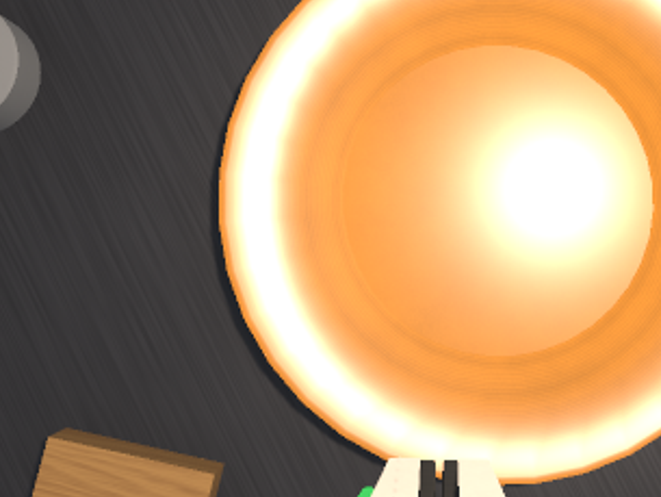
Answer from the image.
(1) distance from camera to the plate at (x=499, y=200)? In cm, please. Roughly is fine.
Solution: Approximately 40cm.
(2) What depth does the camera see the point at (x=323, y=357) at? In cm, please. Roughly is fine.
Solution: About 39cm.
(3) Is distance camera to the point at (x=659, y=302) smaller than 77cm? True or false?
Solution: True
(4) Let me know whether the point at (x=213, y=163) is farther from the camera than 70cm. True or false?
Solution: False
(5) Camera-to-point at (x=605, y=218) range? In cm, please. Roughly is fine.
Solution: Maybe 39cm.
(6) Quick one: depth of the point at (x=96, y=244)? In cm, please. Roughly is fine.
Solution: 41cm, roughly.
